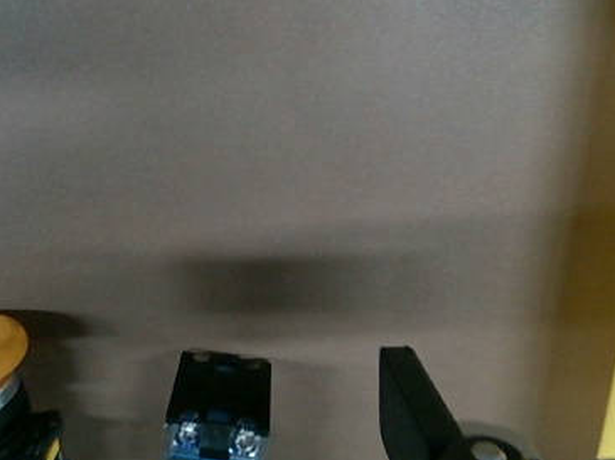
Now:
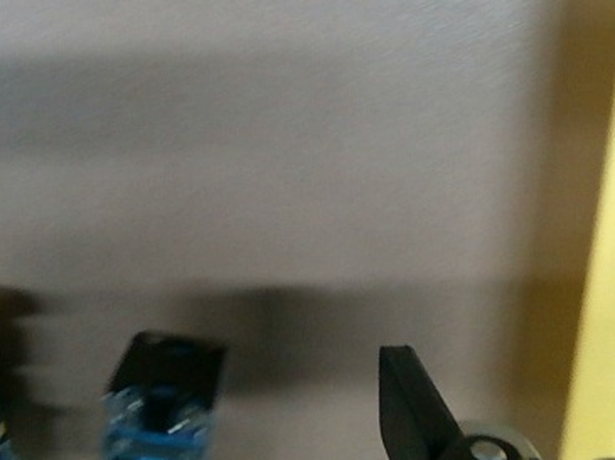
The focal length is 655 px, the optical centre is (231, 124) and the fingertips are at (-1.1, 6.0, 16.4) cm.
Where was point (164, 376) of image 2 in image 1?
[216, 400]
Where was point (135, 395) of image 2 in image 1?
[190, 421]
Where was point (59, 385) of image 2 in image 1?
[110, 399]
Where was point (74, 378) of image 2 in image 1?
[126, 392]
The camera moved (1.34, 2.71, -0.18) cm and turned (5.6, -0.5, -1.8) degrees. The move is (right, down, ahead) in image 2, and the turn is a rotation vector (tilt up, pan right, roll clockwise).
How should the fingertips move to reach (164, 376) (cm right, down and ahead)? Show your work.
In image 1: (216, 400)
Lens distortion: small
Without the rotation = (216, 400) rotated by (-5.6, 0.5, 1.8) degrees = (211, 478)
Disparity in y = 478 - 376 = 102 px
Pixels from centre = 478 - 124 = 354 px
Depth = (focal length * move down - pixels from centre * move ahead) / disparity = (655 * 2.71 - 354 * (-0.18)) / 102 = (1775.05 - (-63.72)) / 102 = 1838.77 / 102 = 18.0 cm
Right of the camera = (x - centre x) * depth / focal length = (164 - 231) * 18.0 / 655 = -1.8 cm
Down from the camera = (y - centre y) * depth / focal length = (376 - 124) * 18.0 / 655 = 6.9 cm
Offset = (right, down, depth) - fingertips = (-1.8, 6.9, 18.0) - (-1.1, 6.0, 16.4) = (-0.7, 0.9, 1.6) cm
Between the fingers? maybe
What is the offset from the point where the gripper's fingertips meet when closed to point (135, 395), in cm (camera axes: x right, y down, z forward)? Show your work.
In image 1: (190, 421)
Lens distortion: small
Without the rotation = (190, 421) rotated by (-5.6, 0.5, 1.8) degrees = (183, 500)
Disparity in y = 500 - 395 = 105 px
Pixels from centre = 500 - 124 = 376 px
Depth = (focal length * move down - pixels from centre * move ahead) / disparity = (655 * 2.71 - 376 * (-0.18)) / 105 = (1775.05 - (-67.68)) / 105 = 1842.73 / 105 = 17.5 cm
Right of the camera = (x - centre x) * depth / focal length = (135 - 231) * 17.5 / 655 = -2.6 cm
Down from the camera = (y - centre y) * depth / focal length = (395 - 124) * 17.5 / 655 = 7.2 cm
Offset = (right, down, depth) - fingertips = (-2.6, 7.2, 17.5) - (-1.1, 6.0, 16.4) = (-1.5, 1.2, 1.1) cm
Between the fingers? maybe
